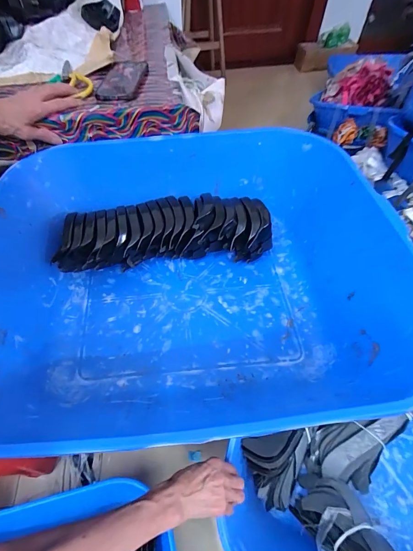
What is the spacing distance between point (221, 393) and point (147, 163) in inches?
18.01

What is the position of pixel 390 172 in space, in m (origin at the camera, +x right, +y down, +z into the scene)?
(0.773, -0.433, 1.330)

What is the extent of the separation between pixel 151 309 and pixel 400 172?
1.28 m

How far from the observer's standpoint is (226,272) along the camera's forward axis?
1.897 feet

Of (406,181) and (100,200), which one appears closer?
(100,200)

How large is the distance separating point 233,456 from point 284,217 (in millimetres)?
486

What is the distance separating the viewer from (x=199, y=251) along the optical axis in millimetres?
572

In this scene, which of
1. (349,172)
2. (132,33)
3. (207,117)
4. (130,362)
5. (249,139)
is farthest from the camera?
(132,33)

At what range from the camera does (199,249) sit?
56.9 cm

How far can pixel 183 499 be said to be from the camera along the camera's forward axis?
418 mm

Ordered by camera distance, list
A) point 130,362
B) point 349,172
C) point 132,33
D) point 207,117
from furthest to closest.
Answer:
1. point 132,33
2. point 207,117
3. point 349,172
4. point 130,362

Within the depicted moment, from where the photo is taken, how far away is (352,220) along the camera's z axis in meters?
0.51

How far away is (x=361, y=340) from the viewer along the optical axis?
44.2 centimetres

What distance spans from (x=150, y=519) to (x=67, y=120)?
65.9 cm

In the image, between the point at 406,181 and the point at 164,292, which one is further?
the point at 406,181

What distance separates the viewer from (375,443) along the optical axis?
0.59 metres

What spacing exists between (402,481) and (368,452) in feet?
0.39

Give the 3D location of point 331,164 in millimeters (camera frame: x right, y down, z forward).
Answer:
(225, -201, 562)

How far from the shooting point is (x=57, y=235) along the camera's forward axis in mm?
561

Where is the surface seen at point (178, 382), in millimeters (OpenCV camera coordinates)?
(-45, 166, 447)

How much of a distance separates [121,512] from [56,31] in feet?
3.40

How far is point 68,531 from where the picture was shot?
332mm

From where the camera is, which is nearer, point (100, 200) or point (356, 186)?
point (356, 186)
